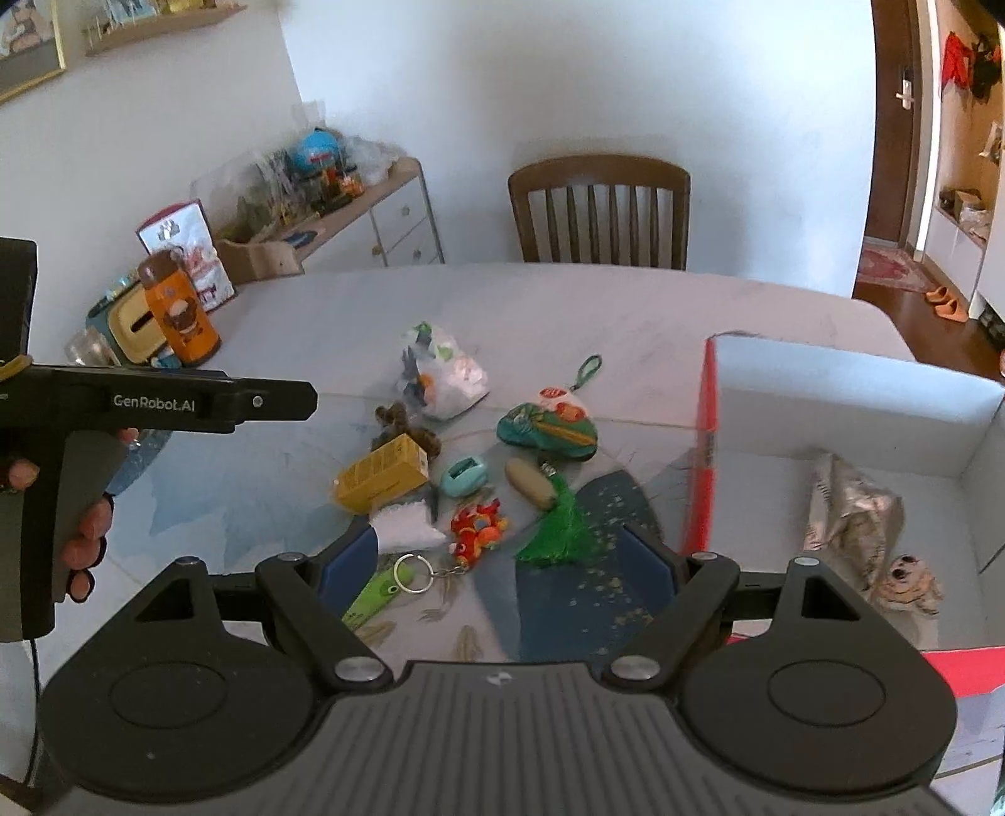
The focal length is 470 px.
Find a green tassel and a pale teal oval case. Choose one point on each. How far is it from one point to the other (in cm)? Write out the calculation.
Green tassel: pixel (558, 527), depth ≈ 33.5 cm
Pale teal oval case: pixel (465, 474), depth ≈ 36.8 cm
Gap in the image plane ≈ 7.9 cm
Depth gap = 36.8 - 33.5 = 3.3 cm
Straight-line distance = √(gap in the image plane² + depth gap²) = √(7.9² + 3.3²) = 8.6 cm
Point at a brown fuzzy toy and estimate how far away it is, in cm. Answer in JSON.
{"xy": [402, 423], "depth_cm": 39.2}
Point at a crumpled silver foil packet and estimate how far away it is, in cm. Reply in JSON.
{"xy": [848, 509], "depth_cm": 24.7}
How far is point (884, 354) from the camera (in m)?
0.404
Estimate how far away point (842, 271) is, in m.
1.053
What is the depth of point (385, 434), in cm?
40.1
